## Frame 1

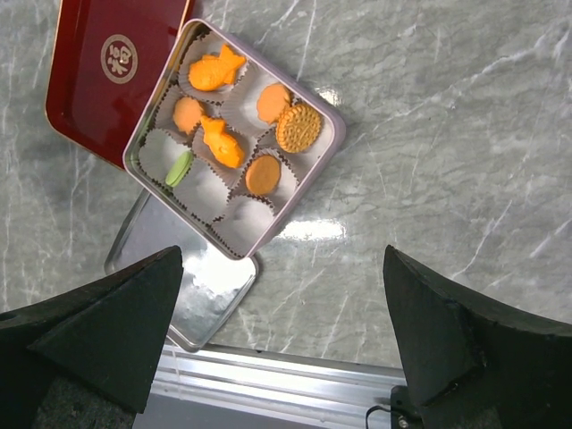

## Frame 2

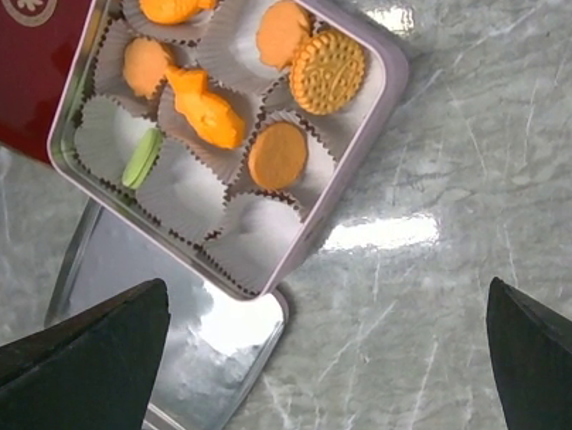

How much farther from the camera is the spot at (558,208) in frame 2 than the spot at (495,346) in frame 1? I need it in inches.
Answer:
9.9
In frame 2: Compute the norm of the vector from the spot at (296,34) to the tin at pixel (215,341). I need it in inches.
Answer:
9.8
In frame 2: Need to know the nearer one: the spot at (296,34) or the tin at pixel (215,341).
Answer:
spot at (296,34)
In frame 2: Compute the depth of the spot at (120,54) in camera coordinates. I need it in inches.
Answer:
15.2
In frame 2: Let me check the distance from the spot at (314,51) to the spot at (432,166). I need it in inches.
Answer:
4.0
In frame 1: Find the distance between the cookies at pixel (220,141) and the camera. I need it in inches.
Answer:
14.5
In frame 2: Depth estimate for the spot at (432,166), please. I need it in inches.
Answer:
13.5
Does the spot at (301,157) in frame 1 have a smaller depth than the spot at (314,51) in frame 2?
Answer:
no
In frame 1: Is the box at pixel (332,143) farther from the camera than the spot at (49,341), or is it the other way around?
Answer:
box at pixel (332,143)
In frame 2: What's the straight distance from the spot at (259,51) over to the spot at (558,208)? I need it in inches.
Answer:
8.1
